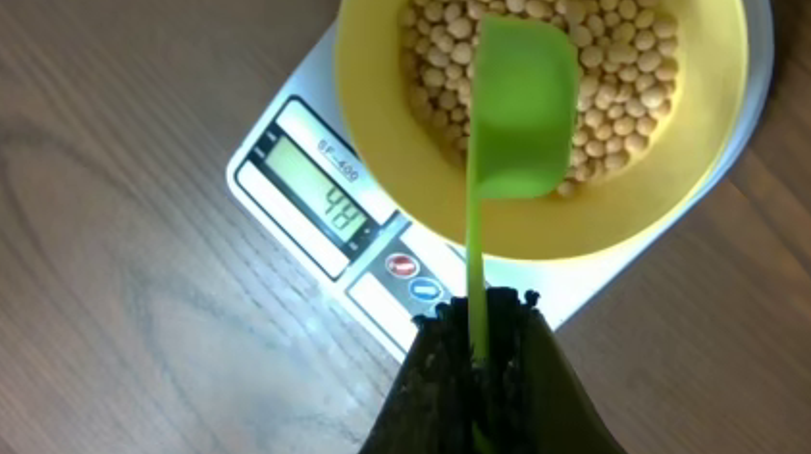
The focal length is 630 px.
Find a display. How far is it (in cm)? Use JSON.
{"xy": [318, 193], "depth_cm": 27.3}
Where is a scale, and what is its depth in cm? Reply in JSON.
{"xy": [382, 262], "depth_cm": 27.1}
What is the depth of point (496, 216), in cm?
20.6
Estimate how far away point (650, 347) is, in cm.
26.8
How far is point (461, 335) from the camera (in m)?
0.089
